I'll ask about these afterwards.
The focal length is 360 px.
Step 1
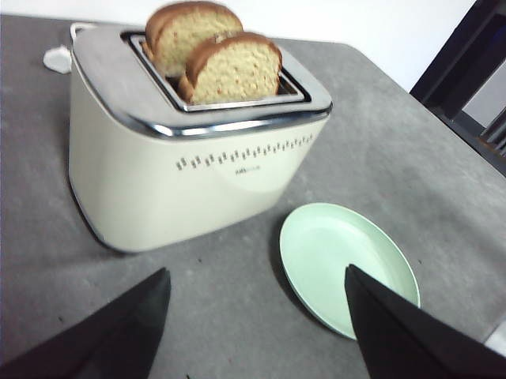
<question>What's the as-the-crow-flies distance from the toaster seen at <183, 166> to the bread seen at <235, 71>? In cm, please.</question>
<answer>10.2 centimetres</answer>
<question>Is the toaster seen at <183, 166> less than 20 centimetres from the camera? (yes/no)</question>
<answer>No</answer>
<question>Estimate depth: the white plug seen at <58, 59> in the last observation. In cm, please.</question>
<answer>54.3 centimetres</answer>
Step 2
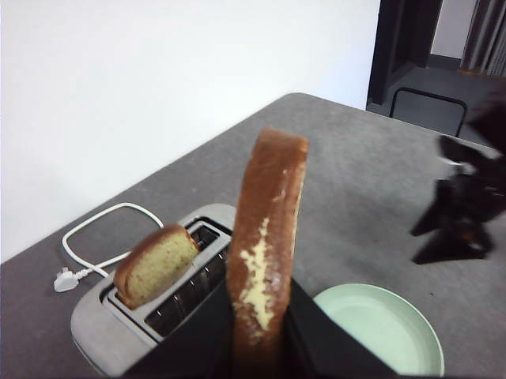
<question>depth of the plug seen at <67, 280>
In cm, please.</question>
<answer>63.3 centimetres</answer>
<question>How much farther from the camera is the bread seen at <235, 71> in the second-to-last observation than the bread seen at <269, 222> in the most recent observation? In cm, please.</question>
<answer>24.3 centimetres</answer>
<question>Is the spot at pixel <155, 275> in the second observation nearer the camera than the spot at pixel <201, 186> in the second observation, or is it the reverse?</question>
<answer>The spot at pixel <155, 275> in the second observation</answer>
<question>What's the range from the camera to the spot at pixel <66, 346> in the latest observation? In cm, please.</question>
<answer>56.0 centimetres</answer>
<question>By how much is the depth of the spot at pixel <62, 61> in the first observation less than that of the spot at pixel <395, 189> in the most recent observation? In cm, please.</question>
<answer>27.6 centimetres</answer>
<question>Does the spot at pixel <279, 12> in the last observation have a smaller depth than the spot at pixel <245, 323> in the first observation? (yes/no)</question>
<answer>No</answer>
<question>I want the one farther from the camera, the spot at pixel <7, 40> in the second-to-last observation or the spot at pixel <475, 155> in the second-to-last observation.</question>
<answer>The spot at pixel <475, 155> in the second-to-last observation</answer>
